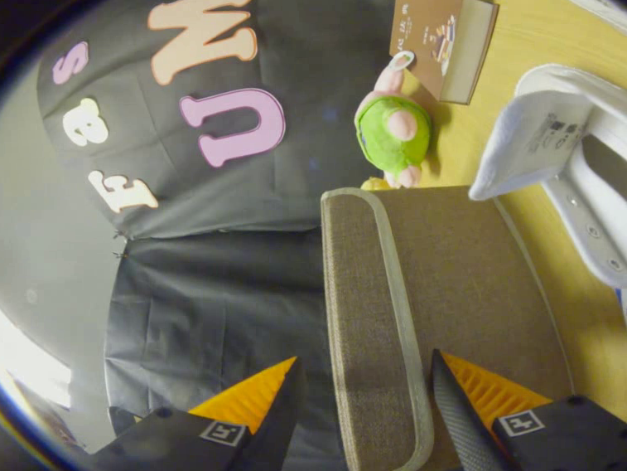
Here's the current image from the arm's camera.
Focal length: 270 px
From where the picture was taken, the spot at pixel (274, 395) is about 0.098m away.
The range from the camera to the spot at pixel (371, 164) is 0.861m.
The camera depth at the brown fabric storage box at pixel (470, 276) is 0.166m.
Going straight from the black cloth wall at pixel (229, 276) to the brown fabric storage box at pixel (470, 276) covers 0.942m.
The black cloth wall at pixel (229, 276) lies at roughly 0.992m from the camera.
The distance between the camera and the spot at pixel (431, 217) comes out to 0.206m.
